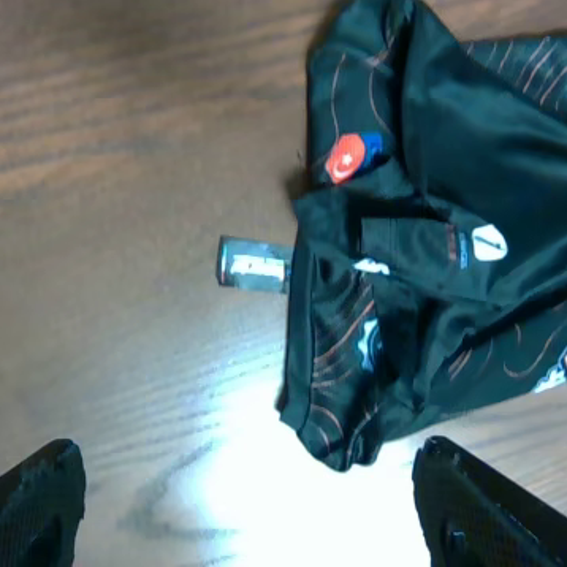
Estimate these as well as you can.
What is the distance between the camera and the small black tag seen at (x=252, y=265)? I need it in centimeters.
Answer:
32.4 cm
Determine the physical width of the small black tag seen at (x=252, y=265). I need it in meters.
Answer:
0.030 m
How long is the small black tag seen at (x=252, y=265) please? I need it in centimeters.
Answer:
4.6 cm
